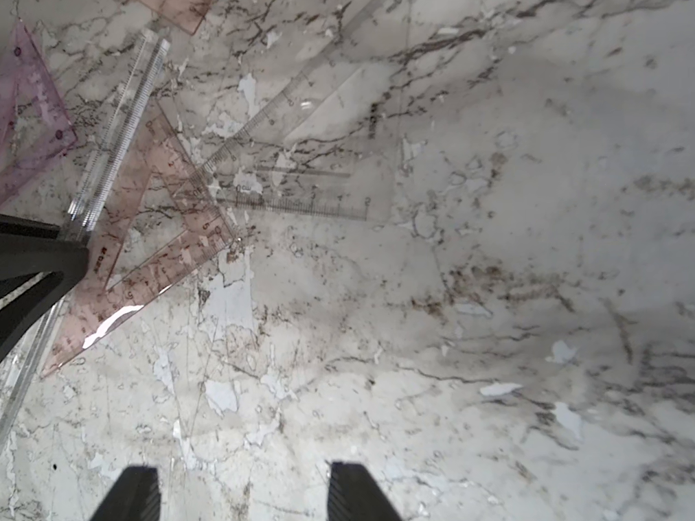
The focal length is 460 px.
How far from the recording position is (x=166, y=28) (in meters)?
0.181

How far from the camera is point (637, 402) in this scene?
171 millimetres

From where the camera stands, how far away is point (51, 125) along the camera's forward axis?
0.189m

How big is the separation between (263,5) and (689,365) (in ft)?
0.592

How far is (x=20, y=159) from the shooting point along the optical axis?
19.1cm

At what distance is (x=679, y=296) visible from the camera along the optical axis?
16.9 centimetres

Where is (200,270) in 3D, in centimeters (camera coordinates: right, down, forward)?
(-6.1, 0.4, 18.5)

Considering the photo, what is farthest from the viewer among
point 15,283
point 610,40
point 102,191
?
point 102,191

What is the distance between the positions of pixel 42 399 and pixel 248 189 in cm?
13.8

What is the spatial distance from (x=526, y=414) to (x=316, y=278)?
8.0 cm

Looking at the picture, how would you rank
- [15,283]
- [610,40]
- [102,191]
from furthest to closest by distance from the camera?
[102,191], [610,40], [15,283]

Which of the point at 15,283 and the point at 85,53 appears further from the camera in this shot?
the point at 85,53

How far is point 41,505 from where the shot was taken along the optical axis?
0.198 meters

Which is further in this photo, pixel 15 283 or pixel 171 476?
pixel 171 476

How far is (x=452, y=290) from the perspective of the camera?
6.90 inches

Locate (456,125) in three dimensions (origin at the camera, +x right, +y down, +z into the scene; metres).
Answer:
(0.035, -0.044, 0.173)

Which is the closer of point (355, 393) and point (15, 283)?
point (15, 283)

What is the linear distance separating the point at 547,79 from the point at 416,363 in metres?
0.098

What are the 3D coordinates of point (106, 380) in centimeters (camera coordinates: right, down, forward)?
(-10.8, 5.1, 19.2)

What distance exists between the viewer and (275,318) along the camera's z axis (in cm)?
18.2

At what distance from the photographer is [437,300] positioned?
0.577ft

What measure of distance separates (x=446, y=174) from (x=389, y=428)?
8.7 centimetres

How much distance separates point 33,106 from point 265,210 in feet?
0.419
